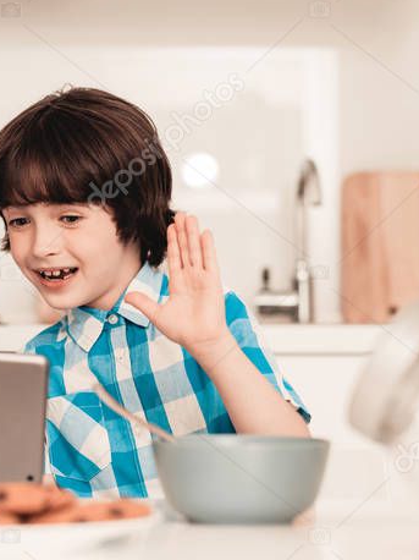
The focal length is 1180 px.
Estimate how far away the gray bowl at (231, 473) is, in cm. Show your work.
Edge pixels: (156, 476), (325, 476)
True span ≈ 12.5 cm
Apparent span = 325 - 156 = 169 px
Distance from the camera = focal length · true span / apparent span = 1180 · 12.5 / 169 = 87.3 cm
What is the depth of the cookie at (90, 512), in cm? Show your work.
Edge pixels: (31, 521), (152, 513)
True span ≈ 8.2 cm
Apparent span = √((152 - 31)² + (521 - 513)²) = 121 px
Distance from the camera = focal length · true span / apparent span = 1180 · 8.2 / 121 = 80.0 cm
